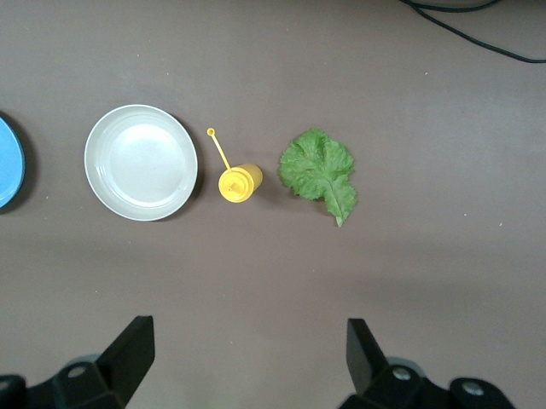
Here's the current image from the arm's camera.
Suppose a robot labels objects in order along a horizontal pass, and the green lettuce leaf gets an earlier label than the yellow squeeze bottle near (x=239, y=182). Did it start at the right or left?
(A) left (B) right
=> (B) right
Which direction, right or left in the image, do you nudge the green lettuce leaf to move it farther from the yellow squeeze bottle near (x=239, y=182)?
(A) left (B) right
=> (B) right
